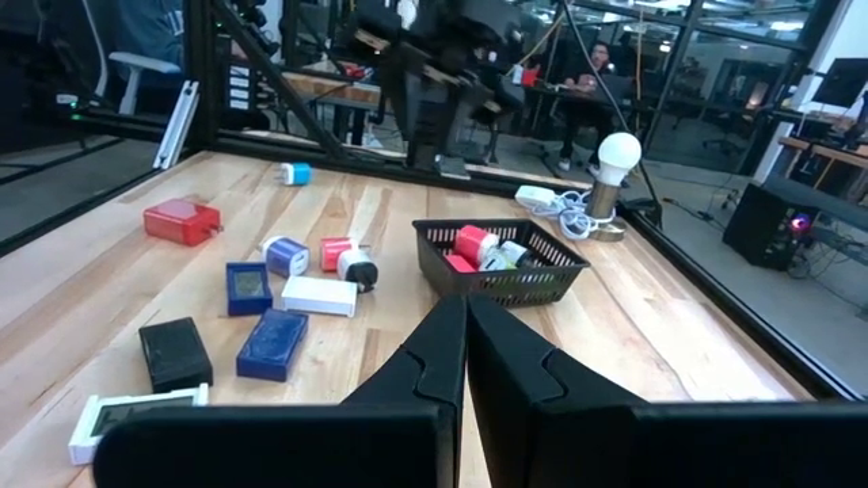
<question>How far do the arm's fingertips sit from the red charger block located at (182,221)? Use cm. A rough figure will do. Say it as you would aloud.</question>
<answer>Forty-two centimetres.</answer>
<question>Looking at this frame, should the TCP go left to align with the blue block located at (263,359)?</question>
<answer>Yes.</answer>
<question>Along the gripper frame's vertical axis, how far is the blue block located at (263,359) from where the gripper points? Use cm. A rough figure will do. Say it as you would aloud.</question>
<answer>Down by twelve centimetres.</answer>
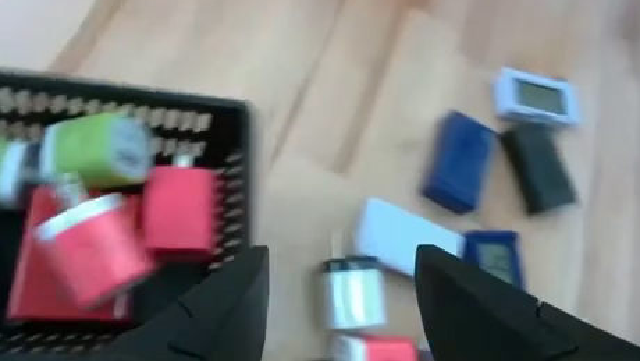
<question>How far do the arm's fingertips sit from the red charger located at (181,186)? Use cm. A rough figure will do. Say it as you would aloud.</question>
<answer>Twelve centimetres.</answer>
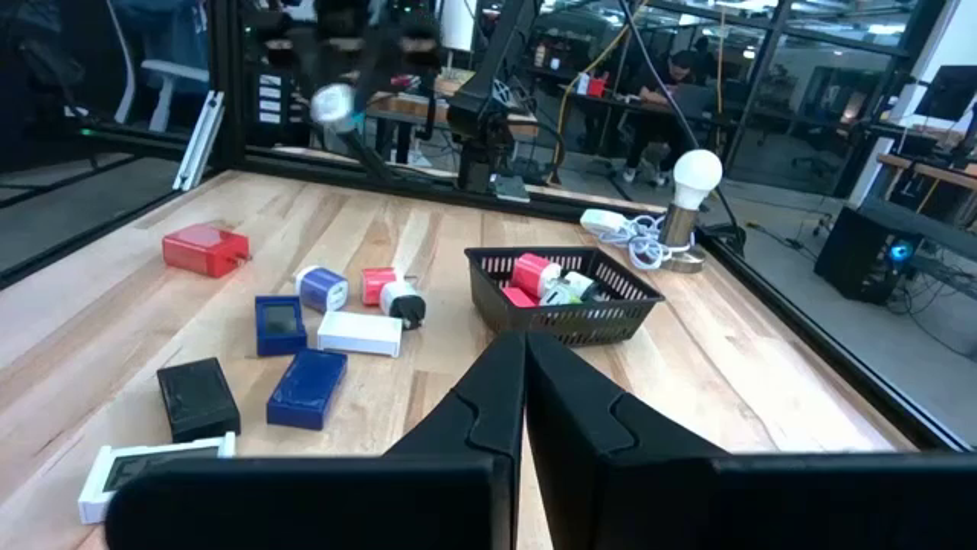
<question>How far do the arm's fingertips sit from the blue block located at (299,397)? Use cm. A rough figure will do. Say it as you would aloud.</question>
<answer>Twenty-four centimetres.</answer>
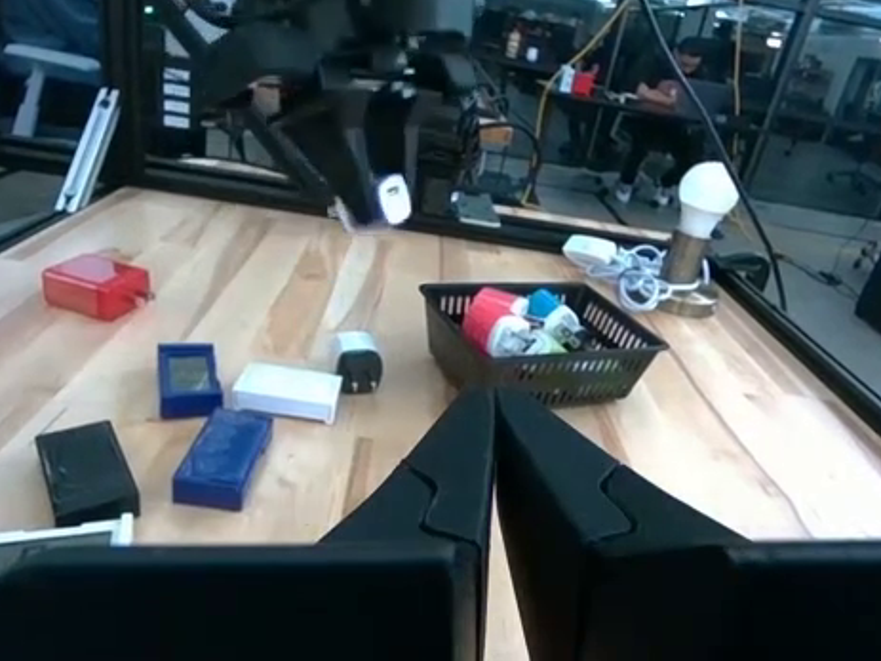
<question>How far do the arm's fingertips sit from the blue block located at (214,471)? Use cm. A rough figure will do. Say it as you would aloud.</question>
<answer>Twenty-four centimetres.</answer>
